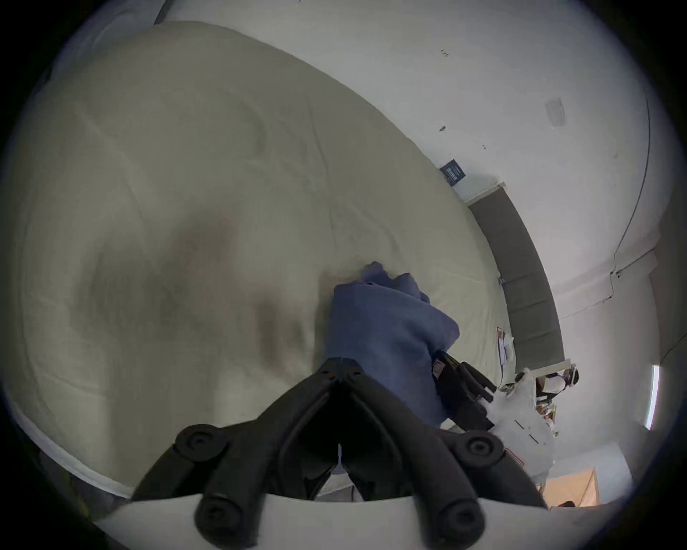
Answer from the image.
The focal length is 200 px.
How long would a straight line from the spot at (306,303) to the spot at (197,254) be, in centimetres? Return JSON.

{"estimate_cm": 9.6}

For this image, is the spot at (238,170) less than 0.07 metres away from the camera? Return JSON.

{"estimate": false}

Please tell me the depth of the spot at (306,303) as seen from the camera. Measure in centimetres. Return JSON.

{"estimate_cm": 17.0}

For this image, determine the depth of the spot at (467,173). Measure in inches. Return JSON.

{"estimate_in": 41.5}

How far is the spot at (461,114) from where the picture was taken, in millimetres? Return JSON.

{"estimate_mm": 716}

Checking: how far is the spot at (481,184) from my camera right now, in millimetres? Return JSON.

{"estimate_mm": 1117}

